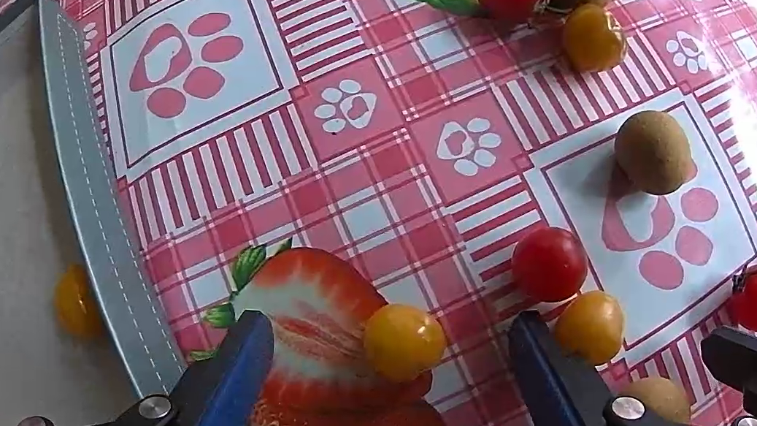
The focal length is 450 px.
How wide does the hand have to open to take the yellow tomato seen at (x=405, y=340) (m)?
0.021 meters.

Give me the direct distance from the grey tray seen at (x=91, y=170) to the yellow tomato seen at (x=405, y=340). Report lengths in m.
0.107 meters.

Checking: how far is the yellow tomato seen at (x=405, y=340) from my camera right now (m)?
0.108 meters.

